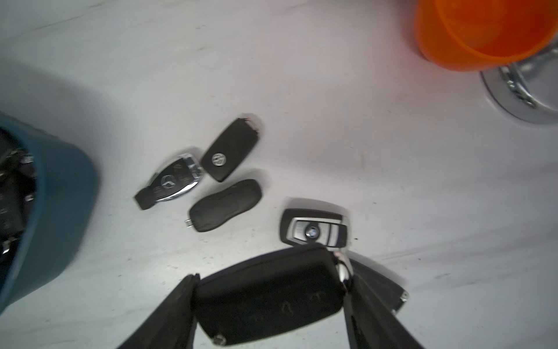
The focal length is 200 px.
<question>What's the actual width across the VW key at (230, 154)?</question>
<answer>About 3 centimeters across.</answer>
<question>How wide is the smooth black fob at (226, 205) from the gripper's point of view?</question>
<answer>I'd put it at 3 centimeters.</answer>
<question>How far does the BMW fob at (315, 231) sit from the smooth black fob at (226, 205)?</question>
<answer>It comes to 9 centimeters.</answer>
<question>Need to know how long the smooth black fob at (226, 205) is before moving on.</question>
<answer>It comes to about 8 centimeters.</answer>
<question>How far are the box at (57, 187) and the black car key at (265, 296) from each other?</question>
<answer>Around 21 centimeters, point to point.</answer>
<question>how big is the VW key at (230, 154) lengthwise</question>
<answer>Around 6 centimeters, longest side.</answer>
